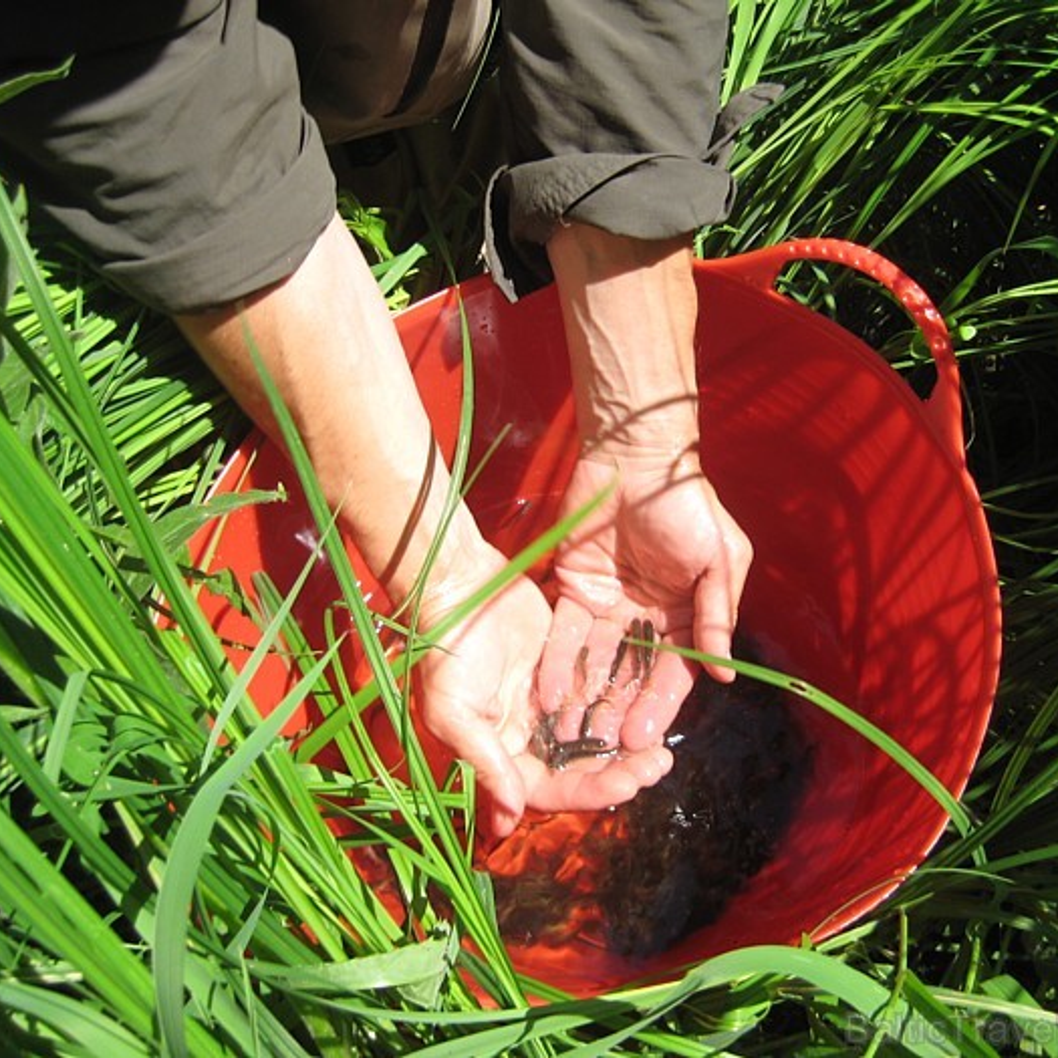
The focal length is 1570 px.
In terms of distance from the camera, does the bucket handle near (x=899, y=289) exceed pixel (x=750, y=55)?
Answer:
No
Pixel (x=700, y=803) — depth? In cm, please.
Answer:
The camera sees pixel (x=700, y=803) at a depth of 96.1cm.
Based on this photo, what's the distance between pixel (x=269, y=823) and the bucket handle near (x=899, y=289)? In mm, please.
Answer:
From pixel (x=269, y=823) to the bucket handle near (x=899, y=289) it is 405mm.
